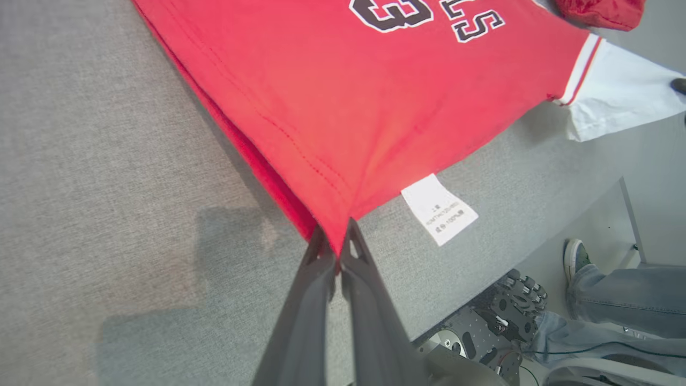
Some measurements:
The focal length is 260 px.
**Question:** At what distance from the camera does point (98, 309) appear (centimetres)?
**Answer:** 13.6 centimetres

**Question:** Report the point-to-point distance between point (616, 239) and point (353, 41). Measure in centimetres.
**Answer:** 142.2 centimetres

**Question:** Estimate the camera's range to point (187, 85). Measure in centimetres.
**Answer:** 16.3 centimetres

**Question:** What's the range from the camera to point (353, 41) (centimetres)?
**Answer:** 20.4 centimetres

**Question:** Do you think point (494, 355) or point (58, 227) is closer to the camera?
**Answer:** point (58, 227)

**Question:** How far is point (616, 239) from me, looking through this camera (centimetres)?
**Answer:** 103.3 centimetres

**Question:** Estimate the distance between the camera and point (543, 355). Measure in centimetres.
**Answer:** 66.8 centimetres

**Question:** Distance, point (58, 227) to point (543, 355) (centimetres)?
**Answer:** 95.6 centimetres

